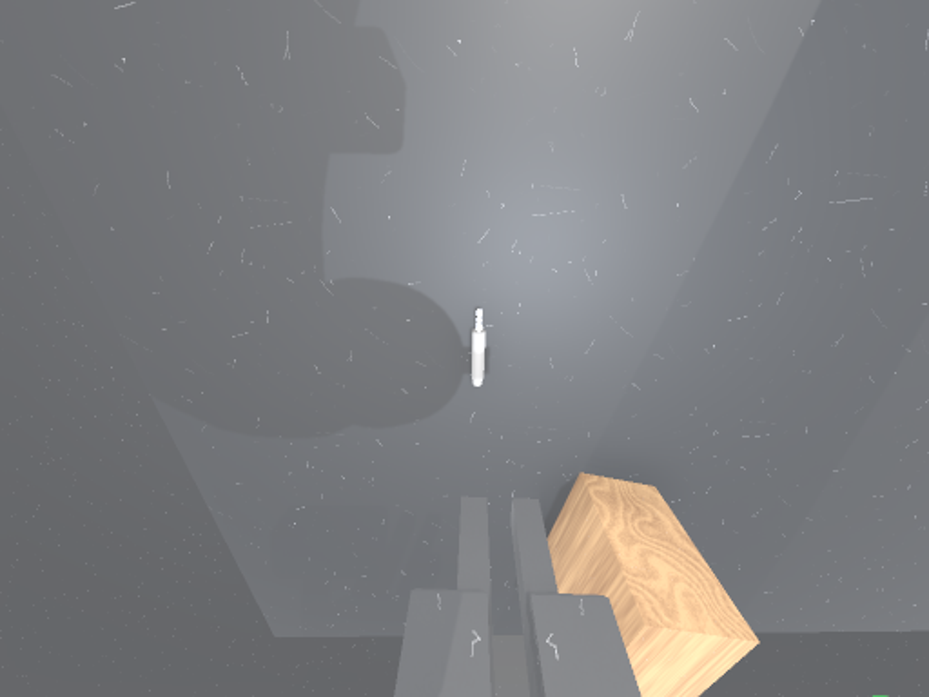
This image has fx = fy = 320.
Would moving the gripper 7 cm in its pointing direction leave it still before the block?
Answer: no
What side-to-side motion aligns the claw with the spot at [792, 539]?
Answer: 27.6 cm right
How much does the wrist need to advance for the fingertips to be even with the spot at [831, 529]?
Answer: 11.8 cm
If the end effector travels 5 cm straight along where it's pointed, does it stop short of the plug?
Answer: yes
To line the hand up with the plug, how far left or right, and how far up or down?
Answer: 0.6 cm left / 0.7 cm up
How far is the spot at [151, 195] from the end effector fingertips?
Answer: 23.9 cm
